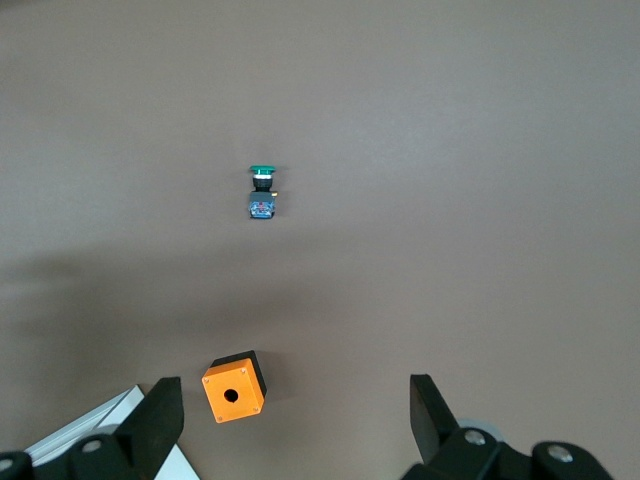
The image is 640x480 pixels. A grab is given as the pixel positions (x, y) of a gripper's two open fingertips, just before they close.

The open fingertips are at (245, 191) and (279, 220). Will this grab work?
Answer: Yes

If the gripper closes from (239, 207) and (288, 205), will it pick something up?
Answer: Yes

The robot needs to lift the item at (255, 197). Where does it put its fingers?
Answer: [[247, 190], [283, 194]]

